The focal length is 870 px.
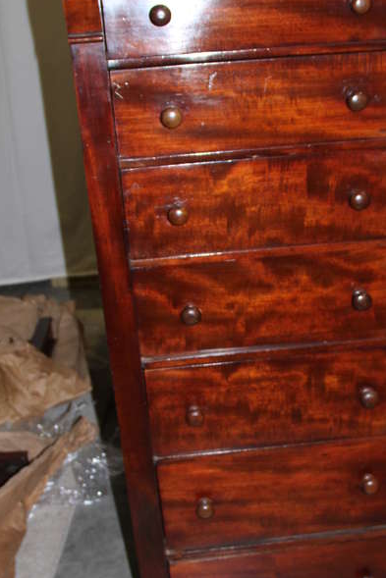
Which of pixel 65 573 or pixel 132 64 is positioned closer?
pixel 132 64

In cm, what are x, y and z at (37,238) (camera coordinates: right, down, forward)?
(-63, -20, 360)

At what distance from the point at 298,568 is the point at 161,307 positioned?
0.55 metres

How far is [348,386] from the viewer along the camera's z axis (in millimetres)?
1415

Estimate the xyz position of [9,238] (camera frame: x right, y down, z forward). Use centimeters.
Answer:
(-74, -20, 360)

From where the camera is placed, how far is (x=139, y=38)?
1233 millimetres

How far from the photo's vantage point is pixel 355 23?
48.7 inches

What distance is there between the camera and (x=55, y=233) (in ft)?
11.8

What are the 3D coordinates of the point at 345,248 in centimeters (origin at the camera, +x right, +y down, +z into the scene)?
(24, -6, 134)

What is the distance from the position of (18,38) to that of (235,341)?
2.32 m

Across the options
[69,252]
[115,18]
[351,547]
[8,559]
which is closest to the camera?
[115,18]

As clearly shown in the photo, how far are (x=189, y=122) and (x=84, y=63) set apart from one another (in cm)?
16

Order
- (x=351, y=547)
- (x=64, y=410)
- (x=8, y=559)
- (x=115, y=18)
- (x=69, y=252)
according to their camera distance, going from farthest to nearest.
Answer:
(x=69, y=252) → (x=64, y=410) → (x=8, y=559) → (x=351, y=547) → (x=115, y=18)

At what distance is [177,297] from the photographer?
1354 millimetres

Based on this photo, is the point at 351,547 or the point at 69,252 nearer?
the point at 351,547

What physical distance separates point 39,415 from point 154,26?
1.40 meters

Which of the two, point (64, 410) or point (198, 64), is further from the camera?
point (64, 410)

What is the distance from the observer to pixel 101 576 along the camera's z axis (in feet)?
6.23

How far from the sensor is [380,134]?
1.29 metres

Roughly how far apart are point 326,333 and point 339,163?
0.90 feet

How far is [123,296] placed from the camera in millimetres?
1343

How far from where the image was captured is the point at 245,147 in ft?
4.21

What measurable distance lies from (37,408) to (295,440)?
3.61ft
